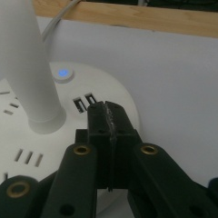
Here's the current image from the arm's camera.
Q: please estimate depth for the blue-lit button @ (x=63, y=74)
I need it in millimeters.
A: I'd estimate 146 mm.
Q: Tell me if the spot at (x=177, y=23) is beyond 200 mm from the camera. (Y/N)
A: Y.
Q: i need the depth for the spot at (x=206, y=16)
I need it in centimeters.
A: The depth is 29.6 cm.
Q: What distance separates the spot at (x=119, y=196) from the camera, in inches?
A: Roughly 4.3 in.
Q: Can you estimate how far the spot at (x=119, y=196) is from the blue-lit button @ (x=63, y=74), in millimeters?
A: Best guess: 92 mm.
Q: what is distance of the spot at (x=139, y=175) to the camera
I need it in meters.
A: Somewhere near 0.067 m.
